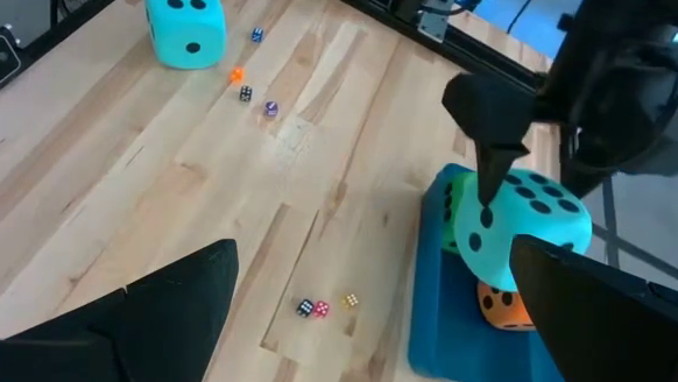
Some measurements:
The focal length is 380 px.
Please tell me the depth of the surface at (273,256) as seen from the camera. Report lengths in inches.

Depth: 16.5 in.

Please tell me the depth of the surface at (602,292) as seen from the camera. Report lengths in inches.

Depth: 2.9 in.

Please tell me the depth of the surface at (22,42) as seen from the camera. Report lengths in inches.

Depth: 17.2 in.

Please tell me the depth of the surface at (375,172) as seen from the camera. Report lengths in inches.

Depth: 20.4 in.

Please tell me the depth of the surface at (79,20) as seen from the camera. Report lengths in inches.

Depth: 18.8 in.

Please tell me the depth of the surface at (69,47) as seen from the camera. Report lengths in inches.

Depth: 17.9 in.

